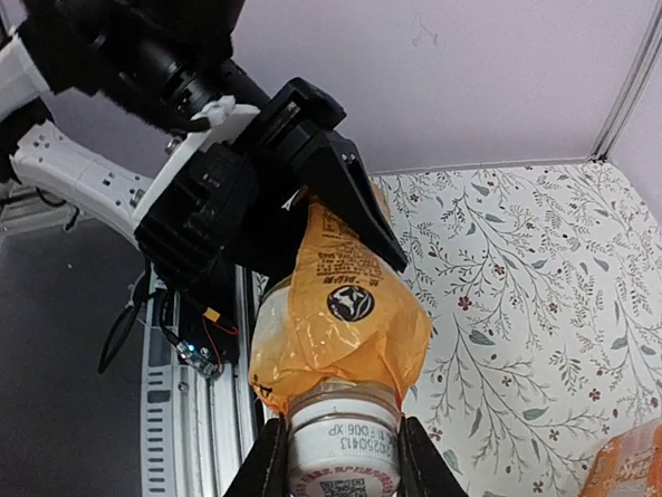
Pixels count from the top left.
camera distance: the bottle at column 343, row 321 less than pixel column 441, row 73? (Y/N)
Y
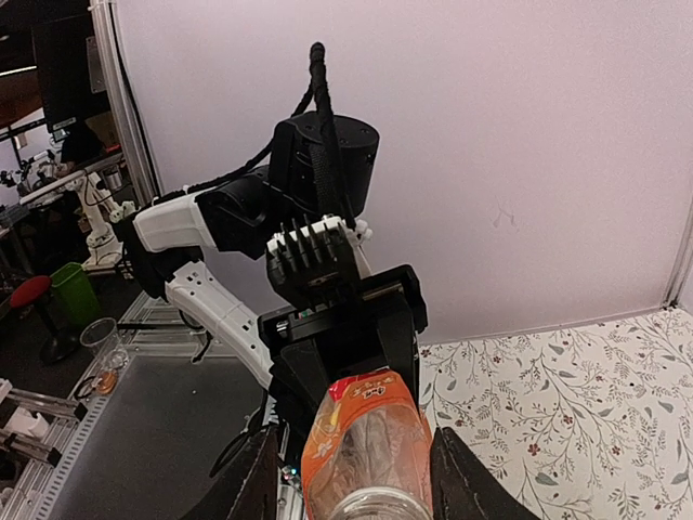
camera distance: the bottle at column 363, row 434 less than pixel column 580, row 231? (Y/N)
Y
